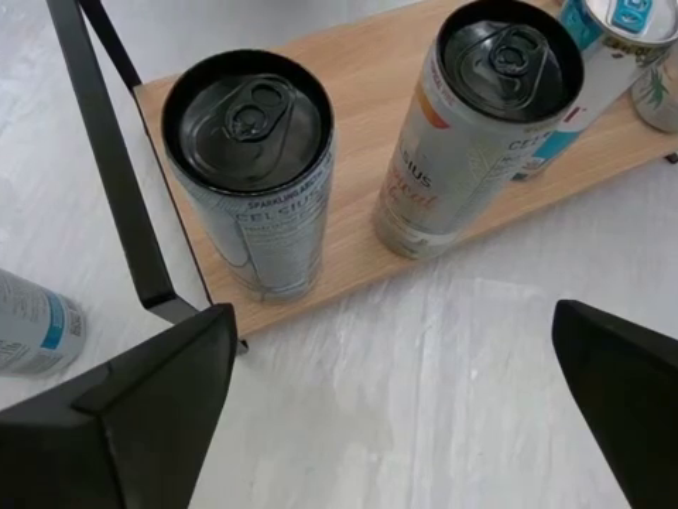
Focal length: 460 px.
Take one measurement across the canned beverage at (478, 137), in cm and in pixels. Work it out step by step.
Actual size ≈ 5.1 cm
Opposite edges: (415, 93), (519, 166)
Apparent size = √((519 - 415)² + (166 - 93)²) = 127 px
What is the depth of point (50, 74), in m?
0.374
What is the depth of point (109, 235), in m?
0.334
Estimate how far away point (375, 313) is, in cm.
33.3
